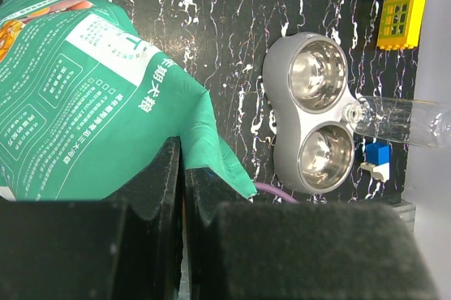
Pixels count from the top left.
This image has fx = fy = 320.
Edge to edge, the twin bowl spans 6.0 inches.
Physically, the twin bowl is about 11.6 inches in length.
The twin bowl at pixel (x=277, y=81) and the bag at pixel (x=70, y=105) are 16.7 inches apart.
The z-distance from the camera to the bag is 7.5 inches.
